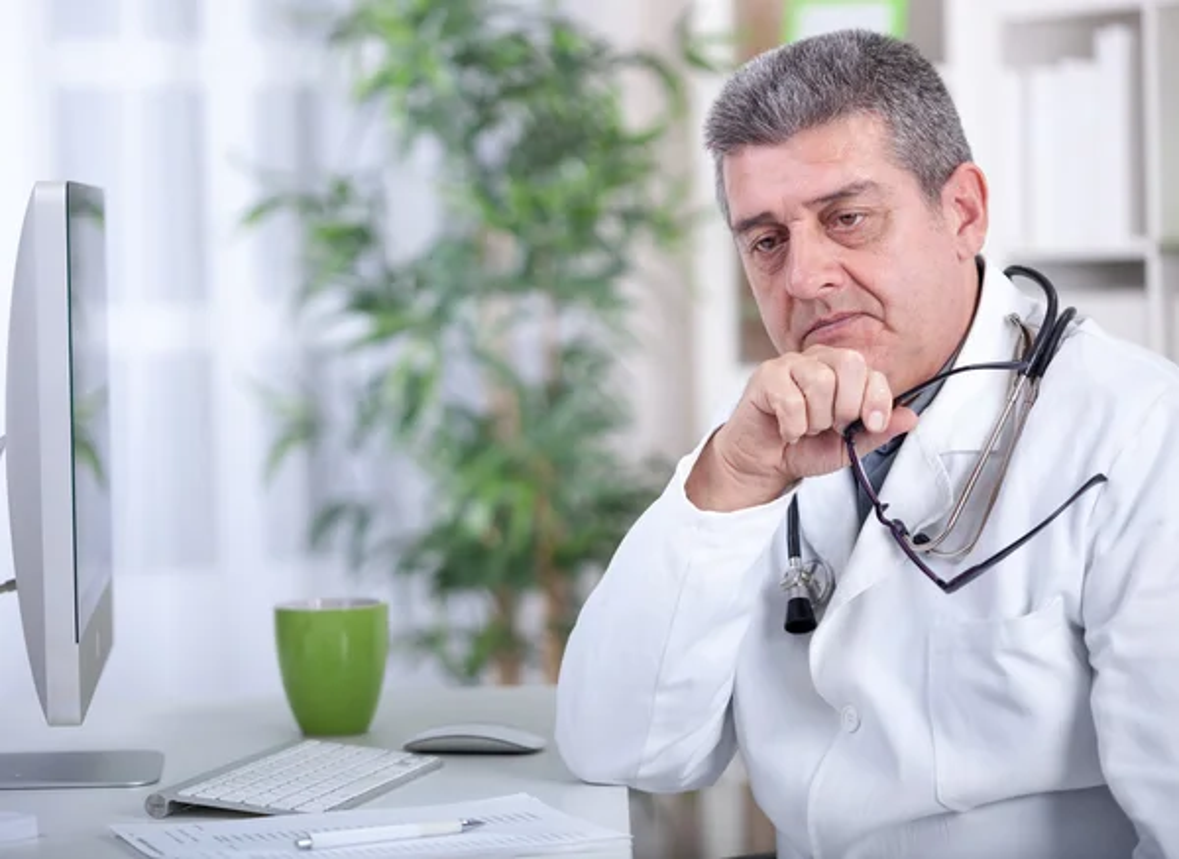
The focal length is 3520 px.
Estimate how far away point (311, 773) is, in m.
2.377
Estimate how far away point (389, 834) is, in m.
2.230
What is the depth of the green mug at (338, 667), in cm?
254.4
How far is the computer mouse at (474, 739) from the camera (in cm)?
248.7
